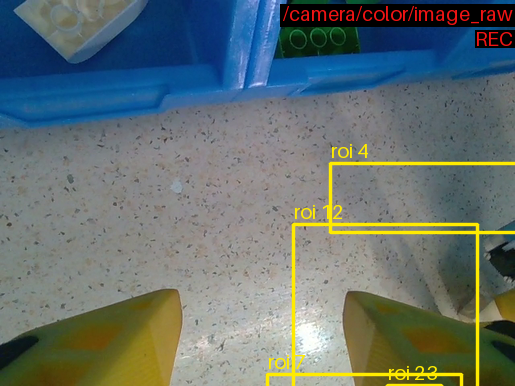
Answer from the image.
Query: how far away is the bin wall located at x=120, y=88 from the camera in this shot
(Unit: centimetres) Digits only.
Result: 14.7
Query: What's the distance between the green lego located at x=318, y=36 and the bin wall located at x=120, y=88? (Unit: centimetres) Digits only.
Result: 14.5
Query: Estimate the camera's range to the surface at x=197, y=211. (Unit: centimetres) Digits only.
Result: 21.5
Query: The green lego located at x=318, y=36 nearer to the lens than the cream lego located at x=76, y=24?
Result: No.
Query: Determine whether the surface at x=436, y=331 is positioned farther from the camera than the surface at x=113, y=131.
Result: No.
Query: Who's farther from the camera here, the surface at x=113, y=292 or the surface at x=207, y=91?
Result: surface at x=113, y=292
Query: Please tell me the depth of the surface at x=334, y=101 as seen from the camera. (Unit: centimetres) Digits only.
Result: 24.9
